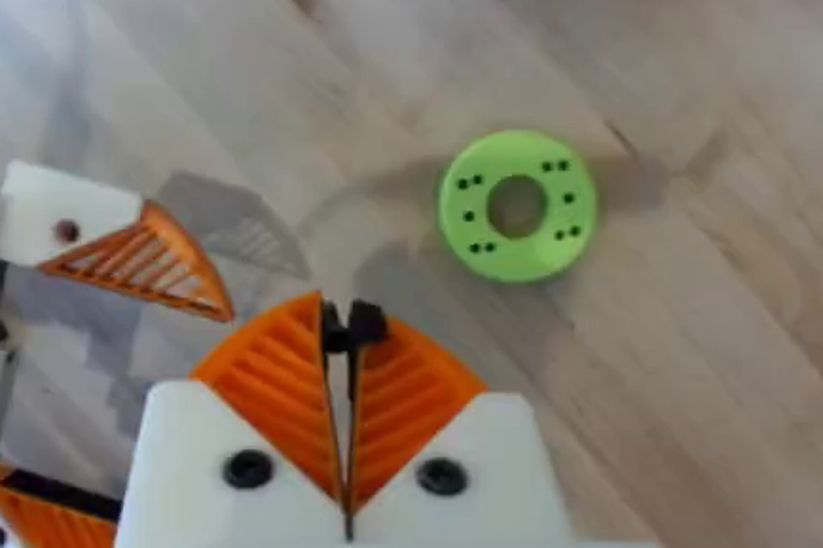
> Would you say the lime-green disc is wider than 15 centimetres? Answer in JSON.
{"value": false}
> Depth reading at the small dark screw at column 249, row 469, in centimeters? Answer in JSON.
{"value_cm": 13.7}
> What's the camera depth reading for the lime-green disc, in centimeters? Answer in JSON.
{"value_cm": 39.5}
